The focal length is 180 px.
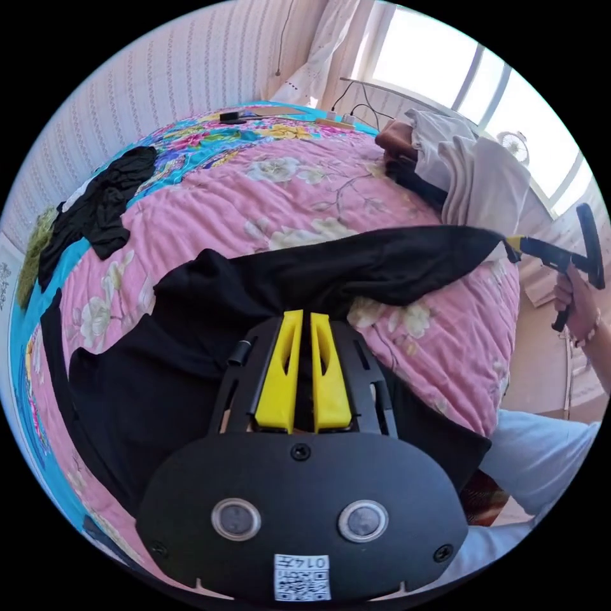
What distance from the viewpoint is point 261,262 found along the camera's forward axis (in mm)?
266

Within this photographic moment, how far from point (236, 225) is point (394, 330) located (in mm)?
326

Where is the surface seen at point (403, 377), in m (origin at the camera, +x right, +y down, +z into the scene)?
(0.142, 0.097, 0.236)

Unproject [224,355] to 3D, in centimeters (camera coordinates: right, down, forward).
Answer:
(-10.9, 5.6, 21.5)

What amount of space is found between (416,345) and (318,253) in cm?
22.0

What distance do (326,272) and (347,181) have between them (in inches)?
12.63

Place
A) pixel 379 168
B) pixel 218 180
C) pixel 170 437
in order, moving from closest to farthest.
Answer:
pixel 170 437 → pixel 218 180 → pixel 379 168

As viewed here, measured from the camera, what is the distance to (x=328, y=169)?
15.92 inches

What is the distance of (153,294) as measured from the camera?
0.738 feet

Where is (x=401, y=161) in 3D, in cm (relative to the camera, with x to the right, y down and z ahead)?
(29.2, -47.0, 39.7)

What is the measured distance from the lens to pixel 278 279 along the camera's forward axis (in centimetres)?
26.2

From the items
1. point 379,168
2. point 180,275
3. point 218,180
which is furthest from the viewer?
point 379,168

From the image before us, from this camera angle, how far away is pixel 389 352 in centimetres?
24.9

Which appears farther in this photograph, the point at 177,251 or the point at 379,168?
the point at 379,168

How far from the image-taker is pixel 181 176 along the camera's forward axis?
0.357 meters

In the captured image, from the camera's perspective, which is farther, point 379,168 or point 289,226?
point 379,168

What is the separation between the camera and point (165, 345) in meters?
0.199

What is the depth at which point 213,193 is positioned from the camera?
31.5 cm

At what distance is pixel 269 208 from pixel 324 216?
111 millimetres

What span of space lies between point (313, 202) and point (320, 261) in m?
0.160

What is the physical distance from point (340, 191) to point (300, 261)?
0.246 metres

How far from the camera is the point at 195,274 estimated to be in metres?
0.233

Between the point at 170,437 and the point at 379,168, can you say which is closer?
the point at 170,437
